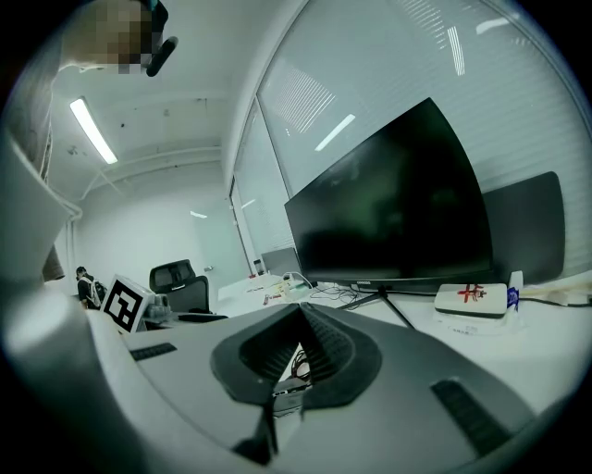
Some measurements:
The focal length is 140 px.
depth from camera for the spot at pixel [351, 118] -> Roughly 16.4 inches from the viewpoint.
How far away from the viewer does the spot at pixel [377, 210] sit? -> 12.0 inches or so.
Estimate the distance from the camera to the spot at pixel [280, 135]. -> 31.8 inches, roughly.
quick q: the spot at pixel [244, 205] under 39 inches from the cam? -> No
